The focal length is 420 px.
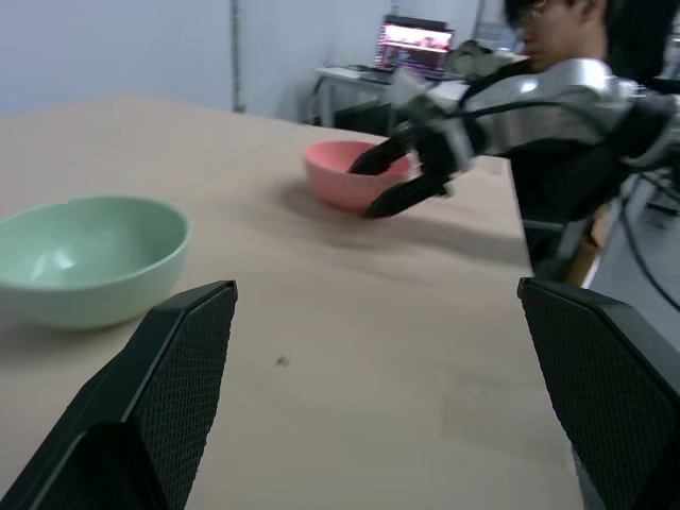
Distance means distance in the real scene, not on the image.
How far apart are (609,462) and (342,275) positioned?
30.0 cm

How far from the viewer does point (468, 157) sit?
1.306ft

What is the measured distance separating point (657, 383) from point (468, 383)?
8.91 inches

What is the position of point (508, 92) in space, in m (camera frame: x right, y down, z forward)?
(0.164, -0.161, 0.407)

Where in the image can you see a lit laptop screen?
[414,44]

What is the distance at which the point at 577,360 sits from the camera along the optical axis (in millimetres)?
79

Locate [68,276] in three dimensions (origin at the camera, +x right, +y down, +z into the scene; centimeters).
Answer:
(-20.8, 1.5, 31.7)

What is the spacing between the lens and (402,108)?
1.354ft

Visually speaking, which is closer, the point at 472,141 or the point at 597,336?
the point at 597,336

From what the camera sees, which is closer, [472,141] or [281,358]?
[281,358]

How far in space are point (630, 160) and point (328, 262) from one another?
30.4 cm

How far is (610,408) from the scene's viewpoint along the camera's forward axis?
69mm

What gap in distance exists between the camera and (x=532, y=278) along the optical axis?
101 mm

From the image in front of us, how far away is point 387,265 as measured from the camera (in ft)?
1.274

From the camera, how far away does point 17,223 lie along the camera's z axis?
0.296 metres

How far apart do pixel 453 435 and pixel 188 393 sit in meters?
0.207

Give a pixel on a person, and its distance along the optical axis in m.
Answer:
(566, 35), 0.831 m

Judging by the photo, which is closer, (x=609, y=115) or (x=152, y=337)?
(x=152, y=337)

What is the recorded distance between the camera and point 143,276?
260 mm
